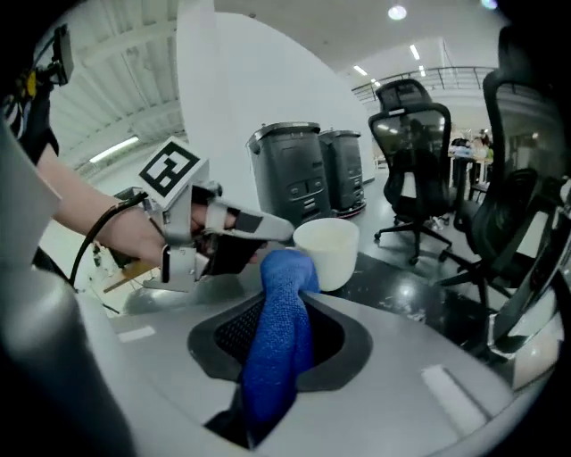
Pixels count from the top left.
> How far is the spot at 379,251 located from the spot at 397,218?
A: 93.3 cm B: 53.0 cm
B
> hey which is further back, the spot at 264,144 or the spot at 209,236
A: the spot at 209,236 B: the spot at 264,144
B
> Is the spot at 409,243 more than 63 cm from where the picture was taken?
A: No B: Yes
B
